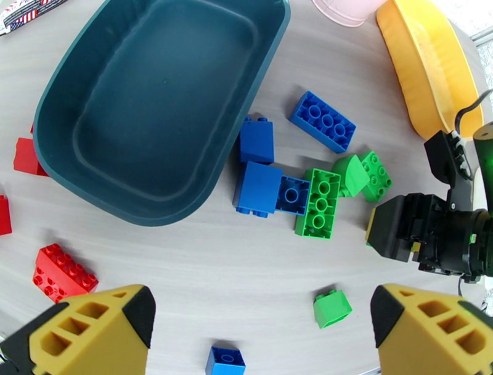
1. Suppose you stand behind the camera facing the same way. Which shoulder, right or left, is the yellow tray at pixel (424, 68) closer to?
right
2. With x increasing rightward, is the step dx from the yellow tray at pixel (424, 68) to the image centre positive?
no
